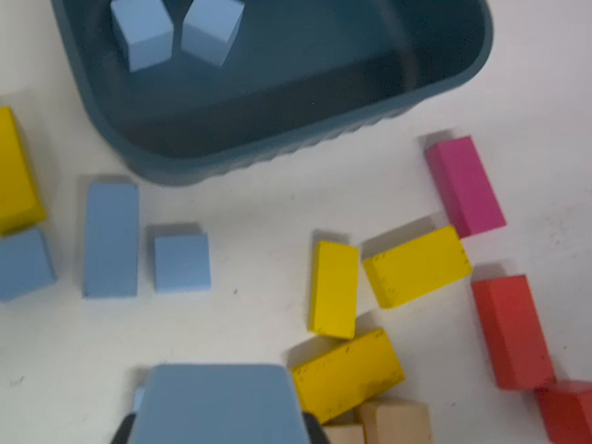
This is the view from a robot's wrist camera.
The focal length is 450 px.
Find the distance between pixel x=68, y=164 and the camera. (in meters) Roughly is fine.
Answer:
0.25 meters
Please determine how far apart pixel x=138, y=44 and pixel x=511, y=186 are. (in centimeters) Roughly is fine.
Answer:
27 centimeters
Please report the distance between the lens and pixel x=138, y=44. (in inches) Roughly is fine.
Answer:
10 inches
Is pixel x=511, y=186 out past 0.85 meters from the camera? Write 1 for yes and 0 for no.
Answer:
0
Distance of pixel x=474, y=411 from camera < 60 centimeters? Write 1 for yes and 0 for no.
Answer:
1
